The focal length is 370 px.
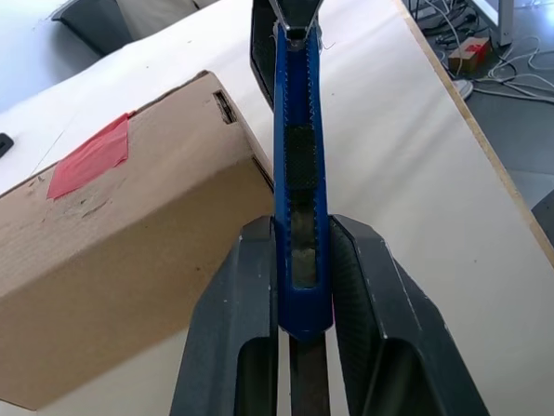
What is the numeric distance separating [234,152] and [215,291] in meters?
0.071

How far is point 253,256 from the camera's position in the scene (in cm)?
7.4

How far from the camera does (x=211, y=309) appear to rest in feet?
0.213

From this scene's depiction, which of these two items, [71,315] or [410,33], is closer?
[71,315]

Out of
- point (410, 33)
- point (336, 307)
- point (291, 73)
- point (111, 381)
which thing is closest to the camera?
point (336, 307)

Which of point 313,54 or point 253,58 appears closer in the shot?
point 313,54

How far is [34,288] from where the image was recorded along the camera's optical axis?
0.132 meters

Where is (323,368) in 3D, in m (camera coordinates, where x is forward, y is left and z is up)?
(0.084, -0.011, -0.037)

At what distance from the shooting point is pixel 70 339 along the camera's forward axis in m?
0.150

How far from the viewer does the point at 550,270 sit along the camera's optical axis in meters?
0.116

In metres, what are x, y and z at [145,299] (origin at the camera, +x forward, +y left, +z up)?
(0.146, 0.053, -0.037)

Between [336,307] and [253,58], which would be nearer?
[336,307]

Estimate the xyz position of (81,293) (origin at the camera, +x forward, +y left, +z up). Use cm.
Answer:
(13.9, 7.5, -3.3)

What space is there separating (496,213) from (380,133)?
0.082 metres

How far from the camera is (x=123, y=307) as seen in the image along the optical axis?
14.7cm

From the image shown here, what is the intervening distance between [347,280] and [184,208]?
0.073 metres

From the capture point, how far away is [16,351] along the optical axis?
146mm

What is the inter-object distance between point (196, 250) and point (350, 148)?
110 millimetres

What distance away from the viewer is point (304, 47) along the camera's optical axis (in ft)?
0.381

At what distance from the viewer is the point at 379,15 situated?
32.2 cm

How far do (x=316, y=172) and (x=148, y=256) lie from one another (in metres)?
0.074

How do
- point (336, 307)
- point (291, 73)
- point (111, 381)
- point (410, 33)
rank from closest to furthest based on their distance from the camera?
point (336, 307)
point (291, 73)
point (111, 381)
point (410, 33)

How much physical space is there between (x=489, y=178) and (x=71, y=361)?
197 mm
